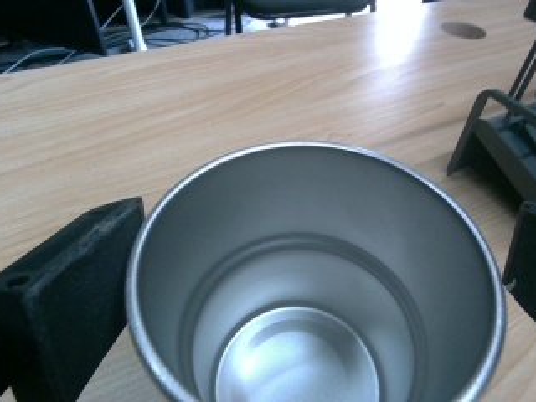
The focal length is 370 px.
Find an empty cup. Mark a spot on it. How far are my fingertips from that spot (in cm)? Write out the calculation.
Where the fingertips would meet: at (324, 225), depth ≈ 11.4 cm
Empty cup: at (315, 277), depth ≈ 12.4 cm
Forward = object depth - fingertip depth = 12.4 - 11.4 = 1.0 cm
Right of the fingertips ≈ -0.2 cm
Down from the fingertips ≈ 1.8 cm
Distance = √(forward² + right² + down²) = √(1.0² + (-0.2)² + 1.8²) = 2.1 cm
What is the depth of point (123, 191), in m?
0.206
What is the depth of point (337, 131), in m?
0.254
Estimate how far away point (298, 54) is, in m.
0.340
